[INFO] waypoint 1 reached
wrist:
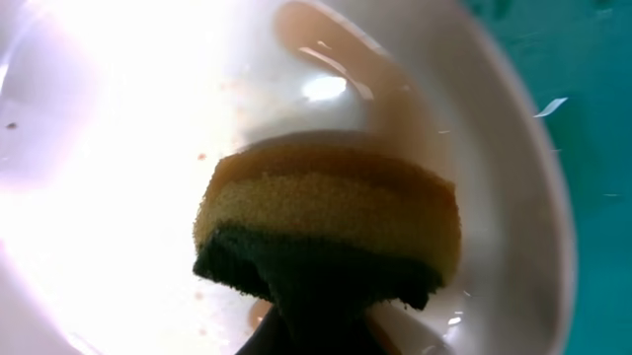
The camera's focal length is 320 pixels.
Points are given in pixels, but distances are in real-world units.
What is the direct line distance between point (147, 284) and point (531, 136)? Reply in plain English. The real-world distance between point (147, 284) and point (531, 136) is approximately 12.5cm.
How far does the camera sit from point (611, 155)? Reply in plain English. Judging by eye, point (611, 155) is 7.2cm from the camera.
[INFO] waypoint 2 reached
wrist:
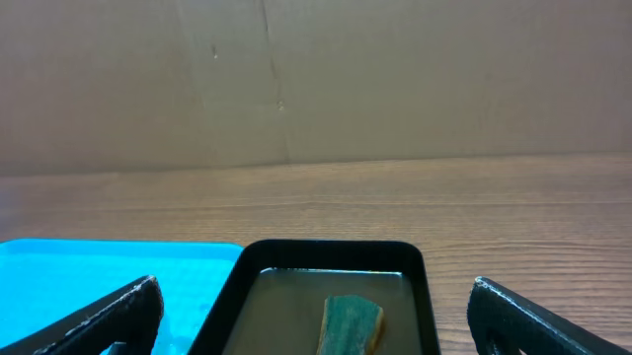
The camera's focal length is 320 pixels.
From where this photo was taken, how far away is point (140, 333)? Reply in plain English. From the viewpoint of this photo, point (140, 333) is 8.6cm away.
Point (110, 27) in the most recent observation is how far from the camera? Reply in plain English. The estimated depth of point (110, 27) in the most recent observation from the camera is 57.3cm.
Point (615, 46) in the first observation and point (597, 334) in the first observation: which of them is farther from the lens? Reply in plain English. As for point (615, 46) in the first observation and point (597, 334) in the first observation, the farther away is point (597, 334) in the first observation.
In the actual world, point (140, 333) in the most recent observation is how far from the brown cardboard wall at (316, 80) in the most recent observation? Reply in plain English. From point (140, 333) in the most recent observation to the brown cardboard wall at (316, 80) in the most recent observation it is 53.2cm.
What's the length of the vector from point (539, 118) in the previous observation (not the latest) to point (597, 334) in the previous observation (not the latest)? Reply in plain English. The segment joining point (539, 118) in the previous observation (not the latest) and point (597, 334) in the previous observation (not the latest) has a length of 6.5cm.
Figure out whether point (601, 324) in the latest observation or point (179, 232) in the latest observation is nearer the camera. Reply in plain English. Point (179, 232) in the latest observation and point (601, 324) in the latest observation differ in depth, and the closer of them is point (601, 324) in the latest observation.
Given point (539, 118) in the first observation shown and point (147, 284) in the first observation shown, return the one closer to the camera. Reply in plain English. Depth-wise, of point (539, 118) in the first observation shown and point (147, 284) in the first observation shown, the nearer is point (539, 118) in the first observation shown.
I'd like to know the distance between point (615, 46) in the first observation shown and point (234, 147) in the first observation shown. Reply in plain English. The distance of point (615, 46) in the first observation shown from point (234, 147) in the first observation shown is about 9.1cm.
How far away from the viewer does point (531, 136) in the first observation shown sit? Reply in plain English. The depth of point (531, 136) in the first observation shown is 7.3cm.
